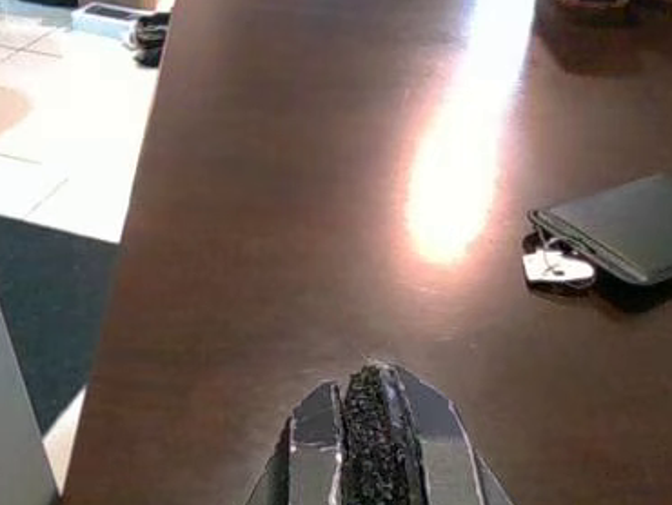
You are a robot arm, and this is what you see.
What is the depth value of the surface at [585, 77], in mm? -> 505 mm
Which one is deeper in the image, the surface at [642, 347] or the surface at [425, 491]? -> the surface at [642, 347]
For this image, determine the depth of the surface at [282, 93]. Give it in mm. -> 463 mm
How much distance separates the camera from the surface at [298, 209], in mm? -> 358 mm
Roughly how far is the surface at [282, 93] from the surface at [474, 389] in the actual scene, in mm? -> 256 mm
Is the surface at [663, 298] less than 100 mm away from where the picture was taken? Answer yes or no. -> no
The surface at [474, 389] is how far from the camera, in mm? -> 269 mm
